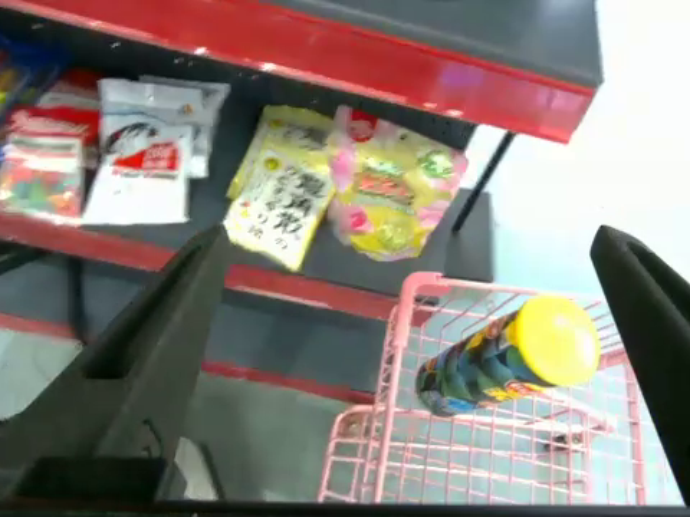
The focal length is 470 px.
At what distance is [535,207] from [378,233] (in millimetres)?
1009

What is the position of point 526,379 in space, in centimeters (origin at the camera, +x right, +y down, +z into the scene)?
(13.7, 9.2, 34.9)

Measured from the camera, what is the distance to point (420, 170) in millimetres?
556

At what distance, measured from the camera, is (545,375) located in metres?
0.331

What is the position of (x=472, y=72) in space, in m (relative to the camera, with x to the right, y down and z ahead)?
(0.082, -0.120, 0.299)

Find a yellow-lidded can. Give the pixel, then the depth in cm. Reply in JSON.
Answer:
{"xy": [511, 355], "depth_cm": 34.8}

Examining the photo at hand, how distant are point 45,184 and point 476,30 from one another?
624 millimetres

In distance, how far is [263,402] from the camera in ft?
3.453

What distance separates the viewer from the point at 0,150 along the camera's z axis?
2.307ft

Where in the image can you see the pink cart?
(396,345)

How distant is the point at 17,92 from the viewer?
725 millimetres

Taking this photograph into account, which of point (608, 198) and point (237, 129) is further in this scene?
point (608, 198)

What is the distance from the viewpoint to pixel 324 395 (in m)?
1.013

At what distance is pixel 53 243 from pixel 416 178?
1.703 feet

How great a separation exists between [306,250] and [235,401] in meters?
0.528

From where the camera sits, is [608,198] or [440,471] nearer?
[440,471]

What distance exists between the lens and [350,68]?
0.309 meters

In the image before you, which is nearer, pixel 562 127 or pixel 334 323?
pixel 562 127

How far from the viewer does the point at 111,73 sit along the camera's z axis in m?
0.799
